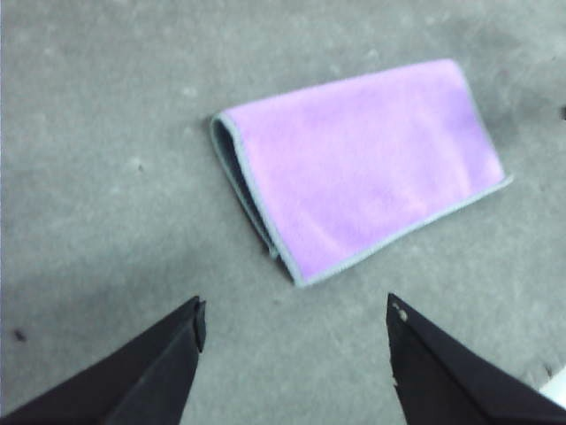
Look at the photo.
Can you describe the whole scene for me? A folded purple cloth with grey-blue edging lies at an angle on a mottled grey surface. Two dark gripper fingers reach in from the bottom of the view, open and not touching the cloth. Little else is in view apart from a few dark spots and a pale patch in the bottom right corner.
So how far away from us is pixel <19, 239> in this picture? 224 mm
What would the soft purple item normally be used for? It looks like a cloth or small towel, normally used for wiping or drying things.
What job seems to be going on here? The gripper seems to be handling a cloth, perhaps folding it or getting ready to pick it up.
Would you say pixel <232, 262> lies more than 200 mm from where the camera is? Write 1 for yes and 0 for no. 1
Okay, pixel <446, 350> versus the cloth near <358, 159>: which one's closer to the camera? Pixel <446, 350>
